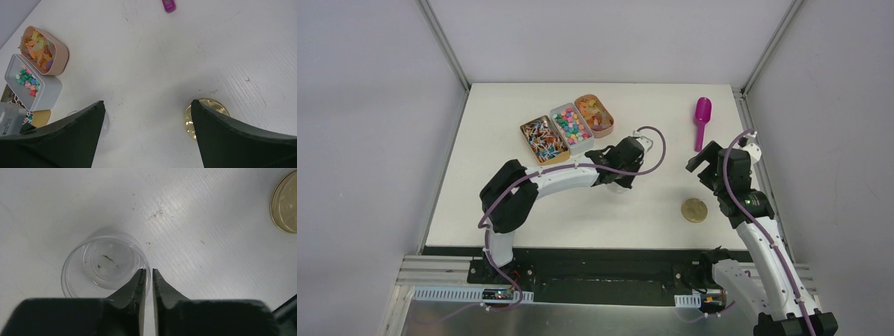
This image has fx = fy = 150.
**Question:** I'm trying to figure out if the spot at 54,30 or the spot at 219,95 is closer to the camera. Which?
**Answer:** spot at 219,95

**Question:** I'm trying to figure out if the grey tin near 47,94 or the spot at 140,64 is closer to the camera. Which?
**Answer:** spot at 140,64

**Question:** I'm trying to figure out if the spot at 245,110 or the pink tin near 61,59 is closer to the camera. Which?
**Answer:** spot at 245,110

**Question:** If I'm looking through this camera, how far away is the spot at 121,34 (mm)? Number only.
**Answer:** 373

